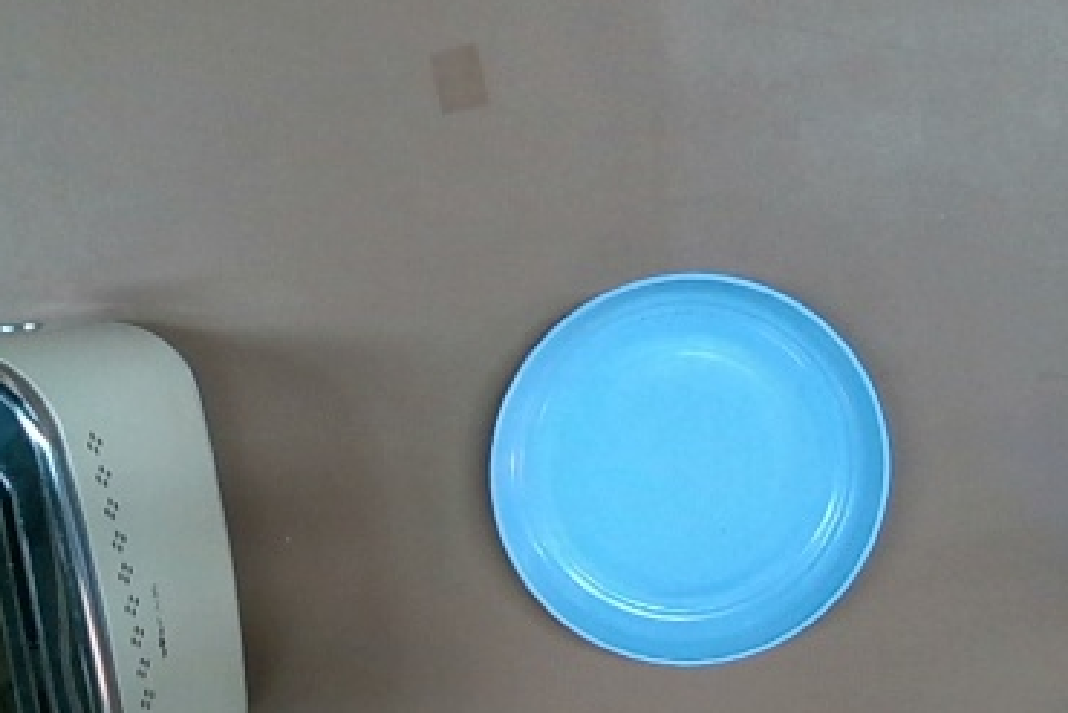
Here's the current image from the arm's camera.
Please tell me the depth of the blue plate as seen from the camera. (in cm) Just the number.
57.3

Please tell me the depth of the toaster as seen from the camera. (in cm) Just the number.
39.9

The blue plate less wide than 13 cm? Reply YES or NO.
NO

